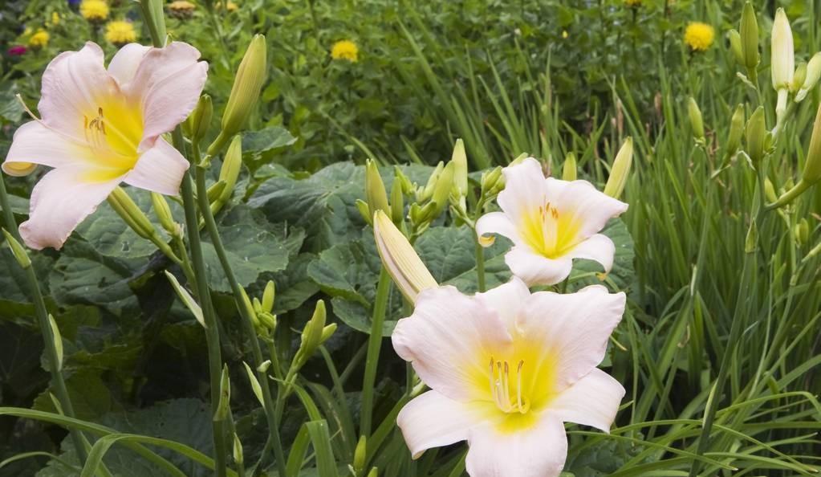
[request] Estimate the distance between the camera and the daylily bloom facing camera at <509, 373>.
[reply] The camera is 31.9 inches from the daylily bloom facing camera at <509, 373>.
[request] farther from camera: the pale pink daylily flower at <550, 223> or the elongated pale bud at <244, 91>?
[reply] The pale pink daylily flower is further.
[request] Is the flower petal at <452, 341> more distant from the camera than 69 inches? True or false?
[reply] false
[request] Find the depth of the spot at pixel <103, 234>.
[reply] Looks like 48.1 inches.
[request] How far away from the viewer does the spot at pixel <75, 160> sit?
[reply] Its depth is about 32.1 inches.
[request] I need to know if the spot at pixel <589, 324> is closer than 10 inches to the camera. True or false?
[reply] false
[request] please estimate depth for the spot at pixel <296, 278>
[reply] The depth is 50.3 inches.
